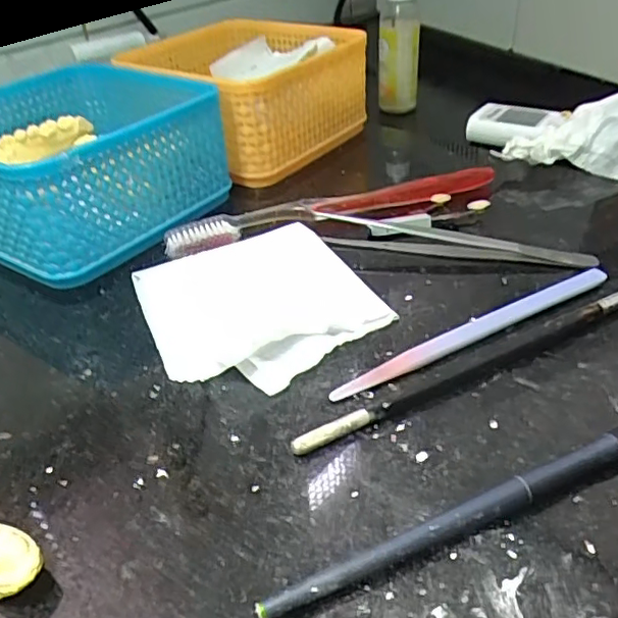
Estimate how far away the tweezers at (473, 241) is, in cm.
29.5
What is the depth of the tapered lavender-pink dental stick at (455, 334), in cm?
24.7
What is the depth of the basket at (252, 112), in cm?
42.0
